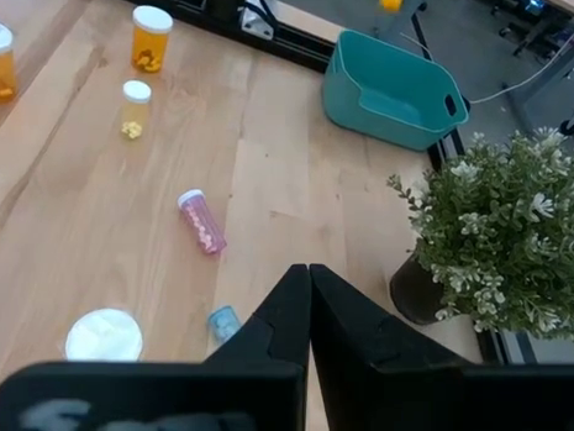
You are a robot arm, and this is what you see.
<question>If the camera were pointing due south, would the plant be east or west of the pink bottle at pixel (193,206)?</question>
<answer>West.</answer>
<question>If this photo were flipped top-to-bottom, which side of the pink bottle at pixel (193,206) would the plant be on: right or left?</question>
<answer>Right.</answer>
